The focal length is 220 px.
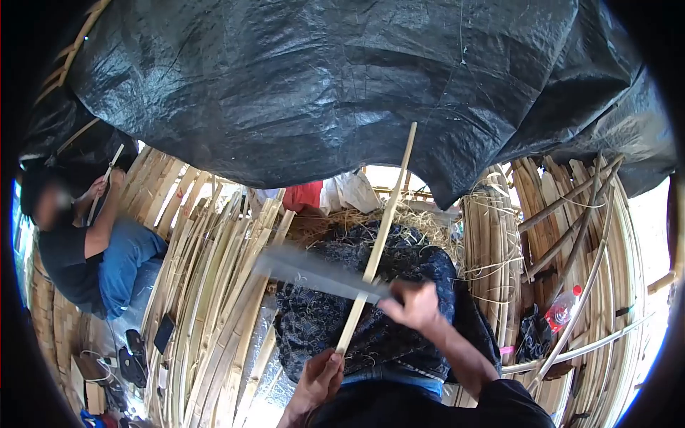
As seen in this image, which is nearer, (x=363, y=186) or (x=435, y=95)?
(x=435, y=95)

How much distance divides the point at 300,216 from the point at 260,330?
79.7 centimetres

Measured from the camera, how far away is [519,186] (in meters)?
0.718

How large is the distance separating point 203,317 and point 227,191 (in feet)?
3.520

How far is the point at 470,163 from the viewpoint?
0.601 metres

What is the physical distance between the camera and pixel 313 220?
125.8cm

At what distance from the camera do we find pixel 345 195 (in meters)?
1.151

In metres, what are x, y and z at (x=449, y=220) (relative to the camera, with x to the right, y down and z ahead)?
(0.615, -0.005, 1.233)

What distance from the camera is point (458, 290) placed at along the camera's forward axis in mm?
586

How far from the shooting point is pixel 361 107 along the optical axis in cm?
57.7

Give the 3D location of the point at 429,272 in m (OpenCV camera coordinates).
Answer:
(0.221, 0.141, 0.563)

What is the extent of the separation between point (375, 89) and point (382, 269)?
0.518 metres

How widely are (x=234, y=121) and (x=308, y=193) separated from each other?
1.636 feet

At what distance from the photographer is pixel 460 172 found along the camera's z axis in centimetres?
64.6

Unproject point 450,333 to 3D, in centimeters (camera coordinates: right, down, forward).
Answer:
(20.9, 23.1, 37.1)

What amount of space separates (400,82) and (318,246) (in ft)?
1.680

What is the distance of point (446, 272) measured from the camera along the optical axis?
573 millimetres

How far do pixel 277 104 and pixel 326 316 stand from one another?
57.1 cm

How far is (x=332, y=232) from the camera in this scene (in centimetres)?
115.8

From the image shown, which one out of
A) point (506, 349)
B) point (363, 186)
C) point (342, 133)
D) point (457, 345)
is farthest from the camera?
point (363, 186)

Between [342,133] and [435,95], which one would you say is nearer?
[435,95]

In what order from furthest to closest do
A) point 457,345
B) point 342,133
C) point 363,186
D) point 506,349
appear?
1. point 363,186
2. point 342,133
3. point 506,349
4. point 457,345
